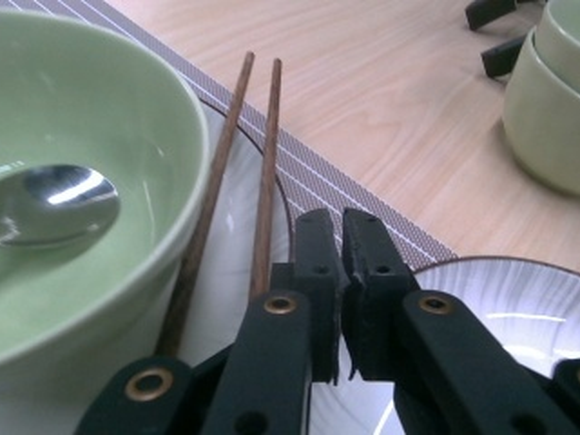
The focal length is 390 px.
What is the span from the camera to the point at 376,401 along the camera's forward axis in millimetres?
120

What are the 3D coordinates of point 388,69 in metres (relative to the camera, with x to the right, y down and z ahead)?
(0.075, -0.112, 0.295)

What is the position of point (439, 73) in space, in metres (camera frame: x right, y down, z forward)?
(0.118, -0.113, 0.305)

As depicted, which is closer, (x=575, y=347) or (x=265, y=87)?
(x=575, y=347)

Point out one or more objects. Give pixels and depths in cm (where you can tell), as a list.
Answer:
- chopsticks [267,154]
- spoon [40,205]: 14.1 cm

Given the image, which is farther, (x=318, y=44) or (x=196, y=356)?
(x=318, y=44)

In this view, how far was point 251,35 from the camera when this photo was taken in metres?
0.29

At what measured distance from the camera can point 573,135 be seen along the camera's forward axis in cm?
19.9

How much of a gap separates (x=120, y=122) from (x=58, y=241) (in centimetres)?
4.9

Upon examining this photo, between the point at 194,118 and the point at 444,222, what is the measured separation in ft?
0.49

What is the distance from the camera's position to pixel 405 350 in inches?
2.86

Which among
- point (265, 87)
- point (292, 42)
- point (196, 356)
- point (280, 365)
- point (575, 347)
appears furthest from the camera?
point (292, 42)

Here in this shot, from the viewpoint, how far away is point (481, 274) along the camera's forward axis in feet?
0.48

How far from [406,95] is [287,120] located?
0.10m

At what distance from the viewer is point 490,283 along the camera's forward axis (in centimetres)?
14.7

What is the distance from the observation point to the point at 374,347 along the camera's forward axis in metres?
0.08

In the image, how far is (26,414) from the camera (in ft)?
0.40

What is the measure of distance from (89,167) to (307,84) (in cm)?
15.6
